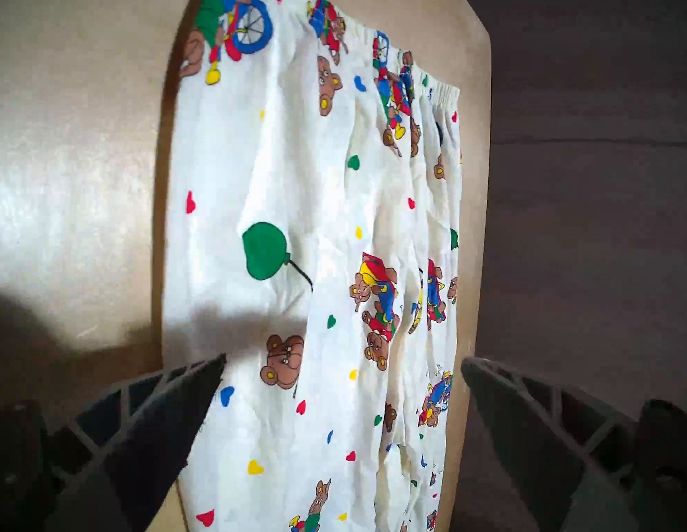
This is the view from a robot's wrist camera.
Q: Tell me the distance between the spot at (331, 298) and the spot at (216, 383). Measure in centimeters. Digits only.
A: 10.2
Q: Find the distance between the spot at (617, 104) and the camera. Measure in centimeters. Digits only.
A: 76.6
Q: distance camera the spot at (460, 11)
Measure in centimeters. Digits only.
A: 35.0
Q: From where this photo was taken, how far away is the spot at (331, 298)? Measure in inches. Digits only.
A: 8.0
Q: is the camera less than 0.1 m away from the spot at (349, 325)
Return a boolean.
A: false
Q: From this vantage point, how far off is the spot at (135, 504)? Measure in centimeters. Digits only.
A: 6.4
